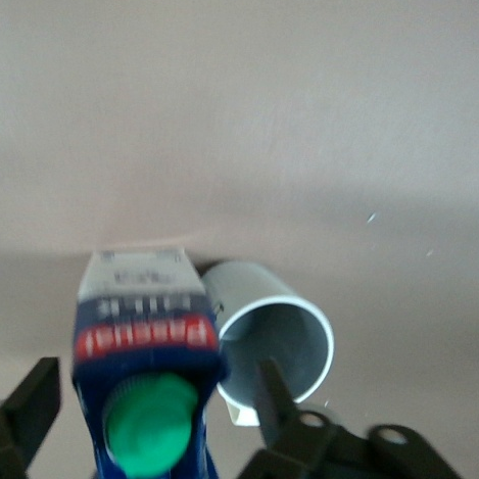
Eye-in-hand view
(1) right of the claw: the cup?
Solution: Yep
(2) how far forward along the approach axis is the cup relative to the finger tips
Tell me briefly.
Solution: Around 164 mm forward.
(3) In the end effector frame, what up/down move lines me up with the green cap? Tell me briefly.
Solution: That's 6 mm down, gripper frame.
